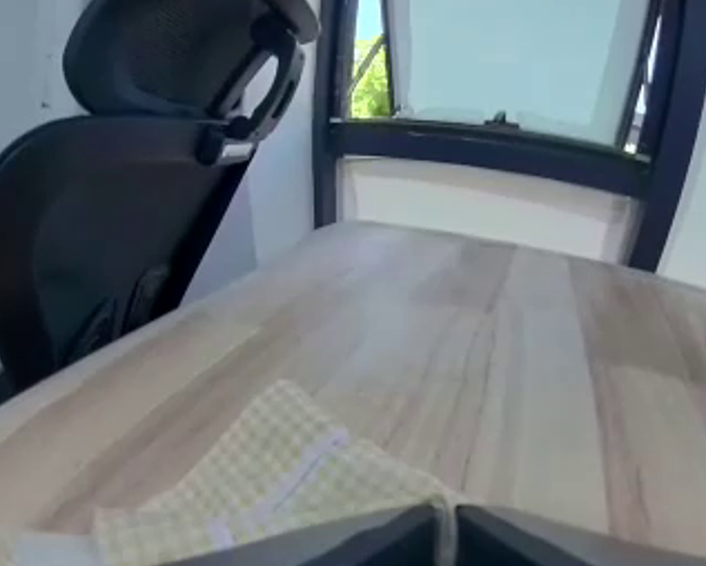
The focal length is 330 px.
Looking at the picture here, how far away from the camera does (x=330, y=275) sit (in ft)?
1.159

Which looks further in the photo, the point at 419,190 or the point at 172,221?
the point at 419,190

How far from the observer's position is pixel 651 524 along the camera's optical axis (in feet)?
0.259

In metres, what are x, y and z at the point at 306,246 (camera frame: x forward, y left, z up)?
(0.457, 0.062, 0.048)

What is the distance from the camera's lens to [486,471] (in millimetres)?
123

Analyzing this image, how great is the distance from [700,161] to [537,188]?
42.6cm

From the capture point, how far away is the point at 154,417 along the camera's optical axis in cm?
17.1

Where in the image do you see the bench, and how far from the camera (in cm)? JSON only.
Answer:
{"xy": [624, 399], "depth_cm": 15.2}

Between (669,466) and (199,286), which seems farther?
(199,286)

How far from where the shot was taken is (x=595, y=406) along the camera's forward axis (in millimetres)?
151

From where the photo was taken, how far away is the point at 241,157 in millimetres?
419

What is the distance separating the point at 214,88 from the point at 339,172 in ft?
2.360

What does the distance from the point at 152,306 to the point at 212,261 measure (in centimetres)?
24.5

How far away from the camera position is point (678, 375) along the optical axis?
0.543 ft

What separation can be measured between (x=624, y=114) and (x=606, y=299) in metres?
0.903

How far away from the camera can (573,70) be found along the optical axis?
81.1 cm

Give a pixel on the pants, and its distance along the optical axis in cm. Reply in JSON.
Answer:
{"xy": [232, 480], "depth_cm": 13.2}

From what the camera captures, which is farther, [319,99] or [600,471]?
[319,99]

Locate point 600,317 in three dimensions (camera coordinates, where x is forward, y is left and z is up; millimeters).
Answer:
(253, -225, -25)
